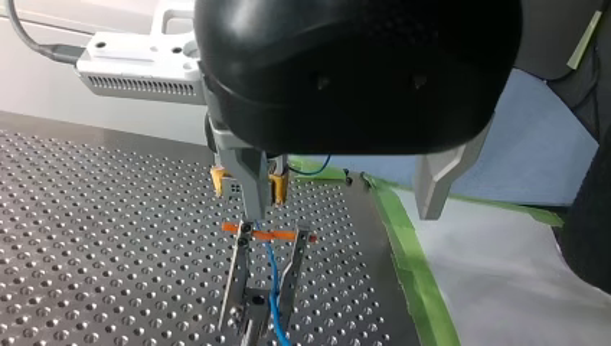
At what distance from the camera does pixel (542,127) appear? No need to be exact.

90 centimetres.

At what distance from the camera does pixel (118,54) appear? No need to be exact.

25 centimetres.

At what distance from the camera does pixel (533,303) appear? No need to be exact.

49 centimetres.

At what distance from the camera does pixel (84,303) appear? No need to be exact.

34 centimetres.

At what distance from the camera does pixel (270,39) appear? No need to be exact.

7 centimetres.

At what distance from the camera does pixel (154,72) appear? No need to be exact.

25 centimetres.

